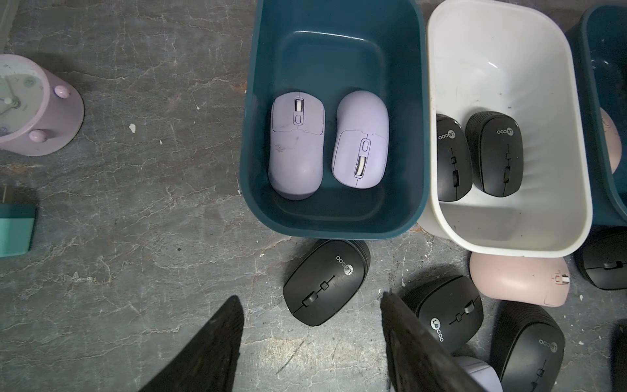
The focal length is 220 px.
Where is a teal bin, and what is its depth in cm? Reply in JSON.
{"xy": [327, 49], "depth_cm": 27.4}
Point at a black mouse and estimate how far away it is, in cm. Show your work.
Pixel: (325, 281)
Edges: (303, 257), (351, 297)
Apparent size = sqrt((351 - 303)**2 + (297 - 257)**2) = 62 px
Physical size ~ 5.8 cm
Distance from the camera = focal length * physical size / apparent size = 220 * 5.8 / 62 = 20.6 cm
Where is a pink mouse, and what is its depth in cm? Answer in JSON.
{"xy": [523, 279], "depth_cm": 22.4}
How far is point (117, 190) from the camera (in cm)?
23.1
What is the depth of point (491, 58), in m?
0.285
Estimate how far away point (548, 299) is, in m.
0.228
